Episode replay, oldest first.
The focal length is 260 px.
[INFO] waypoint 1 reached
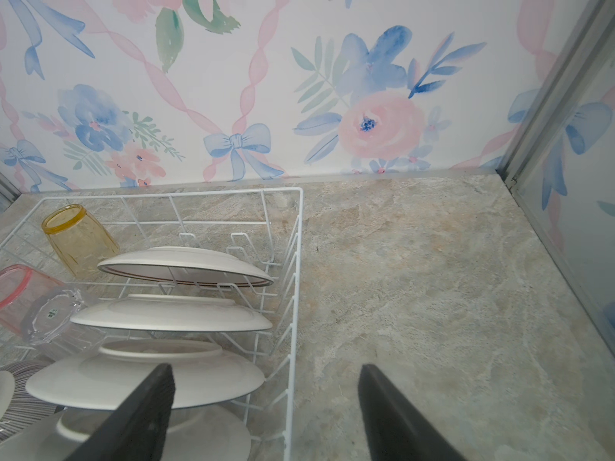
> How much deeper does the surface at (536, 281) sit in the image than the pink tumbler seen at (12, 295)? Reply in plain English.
The surface at (536, 281) sits 118 mm further back.
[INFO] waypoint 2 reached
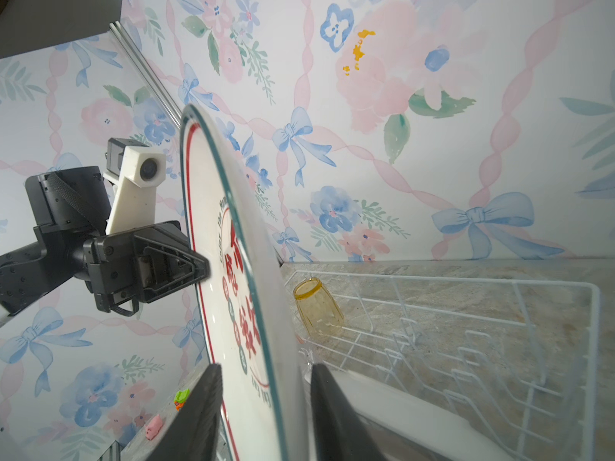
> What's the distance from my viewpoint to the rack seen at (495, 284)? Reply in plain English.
467 mm from the camera.
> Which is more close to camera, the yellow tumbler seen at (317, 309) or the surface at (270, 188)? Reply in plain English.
the yellow tumbler seen at (317, 309)
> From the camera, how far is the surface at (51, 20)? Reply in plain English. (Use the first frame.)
I'd say 356 mm.
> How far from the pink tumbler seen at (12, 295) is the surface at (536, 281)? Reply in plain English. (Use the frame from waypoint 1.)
Straight line: 657 mm.
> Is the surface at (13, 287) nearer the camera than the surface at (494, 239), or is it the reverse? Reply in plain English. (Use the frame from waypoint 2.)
The closer one is the surface at (13, 287).
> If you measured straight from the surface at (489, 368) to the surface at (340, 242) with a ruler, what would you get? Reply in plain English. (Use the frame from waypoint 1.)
My estimate is 221 mm.
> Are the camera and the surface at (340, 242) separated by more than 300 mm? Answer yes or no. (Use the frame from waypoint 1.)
Yes.
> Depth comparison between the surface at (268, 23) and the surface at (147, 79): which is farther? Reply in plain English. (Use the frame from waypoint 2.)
Probably the surface at (147, 79).
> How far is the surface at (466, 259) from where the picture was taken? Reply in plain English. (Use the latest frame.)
559 mm or so.
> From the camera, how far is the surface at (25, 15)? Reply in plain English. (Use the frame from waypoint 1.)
348 mm, roughly.
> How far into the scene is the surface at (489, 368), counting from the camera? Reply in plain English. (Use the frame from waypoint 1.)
The depth is 317 mm.
